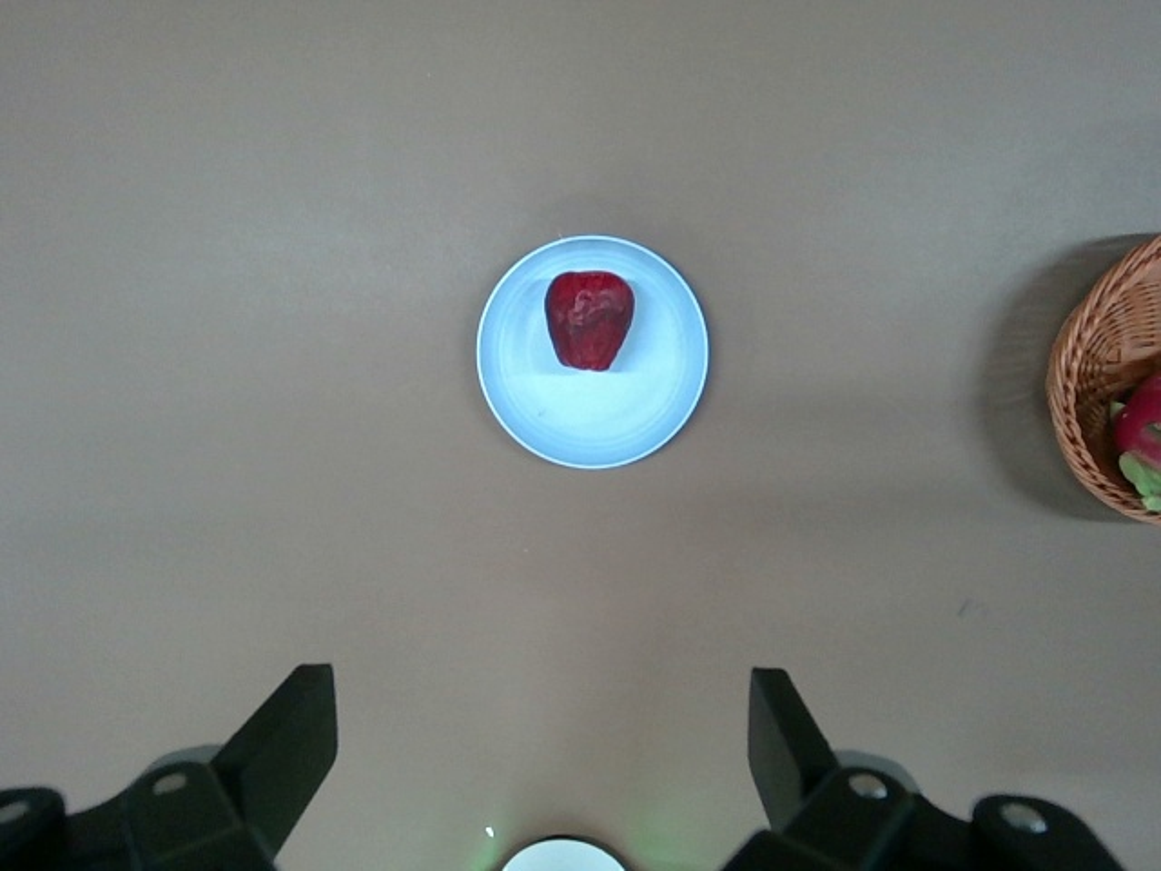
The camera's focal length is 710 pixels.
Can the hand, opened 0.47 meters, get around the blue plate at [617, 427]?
yes
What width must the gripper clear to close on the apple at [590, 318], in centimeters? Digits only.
6.7
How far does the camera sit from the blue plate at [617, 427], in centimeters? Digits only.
63.3
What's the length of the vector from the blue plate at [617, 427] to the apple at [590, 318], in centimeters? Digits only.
11.8
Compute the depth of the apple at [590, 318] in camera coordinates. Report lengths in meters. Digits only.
0.554
